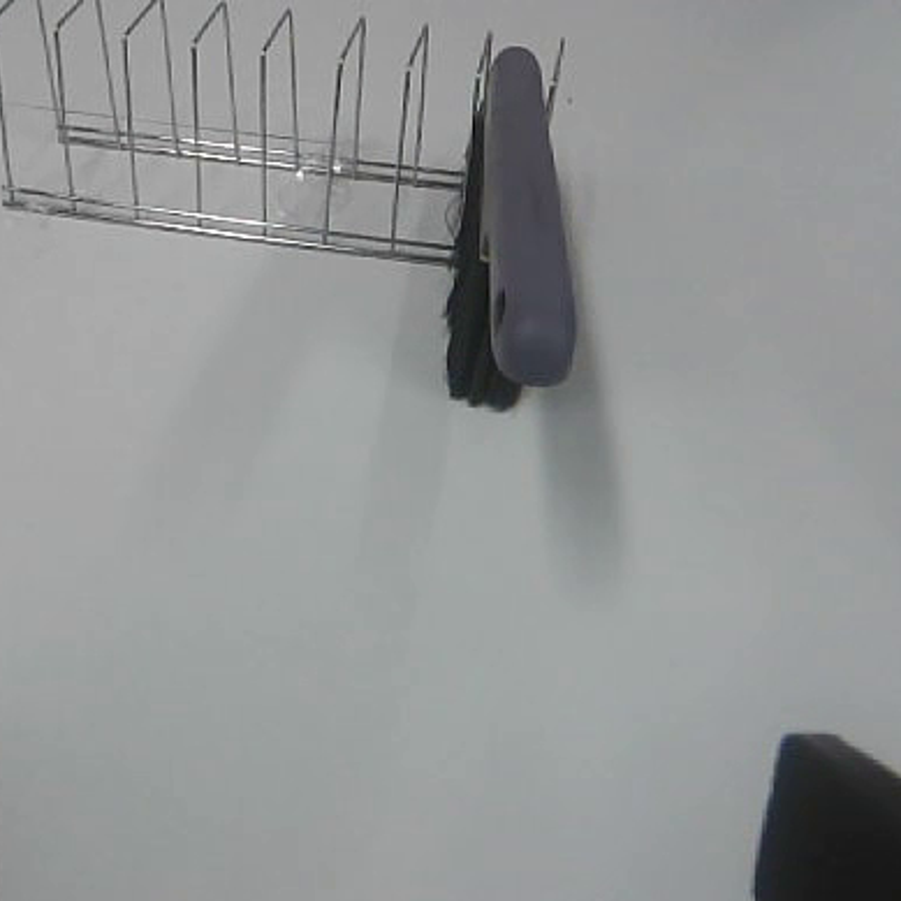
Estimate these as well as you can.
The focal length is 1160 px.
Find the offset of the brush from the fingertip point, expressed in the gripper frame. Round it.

Right by 7 cm; up by 2 cm; forward by 37 cm.

